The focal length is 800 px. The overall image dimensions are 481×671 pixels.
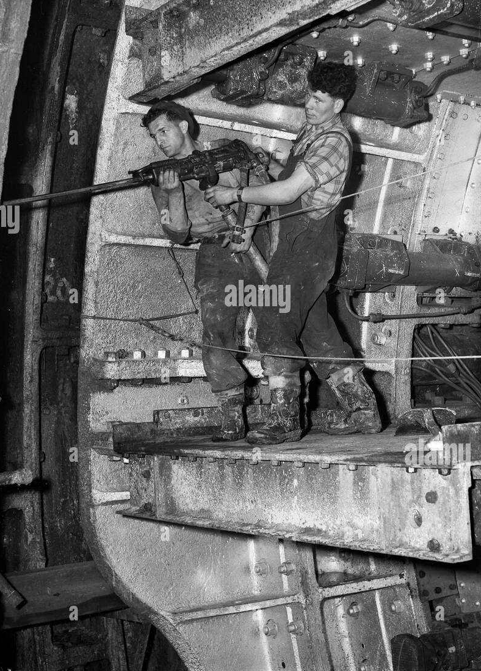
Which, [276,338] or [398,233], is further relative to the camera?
[398,233]

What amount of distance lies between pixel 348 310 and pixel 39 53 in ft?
7.62

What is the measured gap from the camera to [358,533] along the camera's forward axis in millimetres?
3052

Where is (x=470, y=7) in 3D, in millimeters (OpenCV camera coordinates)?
(945, -1351, 3272)

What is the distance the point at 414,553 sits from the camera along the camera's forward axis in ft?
8.89

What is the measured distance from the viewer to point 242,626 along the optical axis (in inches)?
183

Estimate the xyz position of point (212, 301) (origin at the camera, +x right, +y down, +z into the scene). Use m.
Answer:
(-0.14, -0.17, 4.14)

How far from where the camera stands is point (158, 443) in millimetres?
4099

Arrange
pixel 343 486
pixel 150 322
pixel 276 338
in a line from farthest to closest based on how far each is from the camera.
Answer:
pixel 150 322, pixel 276 338, pixel 343 486

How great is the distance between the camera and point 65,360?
14.5 feet

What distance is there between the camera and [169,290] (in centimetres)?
453

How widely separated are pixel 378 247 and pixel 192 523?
185cm

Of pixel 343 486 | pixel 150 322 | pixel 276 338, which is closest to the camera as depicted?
pixel 343 486

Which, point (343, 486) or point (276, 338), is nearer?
point (343, 486)

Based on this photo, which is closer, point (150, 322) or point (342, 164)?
point (342, 164)

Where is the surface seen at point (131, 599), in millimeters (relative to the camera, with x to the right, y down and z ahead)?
(-585, 1421, 4356)

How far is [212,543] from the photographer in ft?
15.4

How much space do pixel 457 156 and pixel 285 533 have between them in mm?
2745

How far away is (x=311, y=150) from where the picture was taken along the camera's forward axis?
11.8ft

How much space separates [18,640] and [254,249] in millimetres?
2366

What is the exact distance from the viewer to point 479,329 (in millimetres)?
5540

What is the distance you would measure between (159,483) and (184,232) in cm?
129

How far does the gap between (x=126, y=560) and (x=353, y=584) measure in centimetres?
146
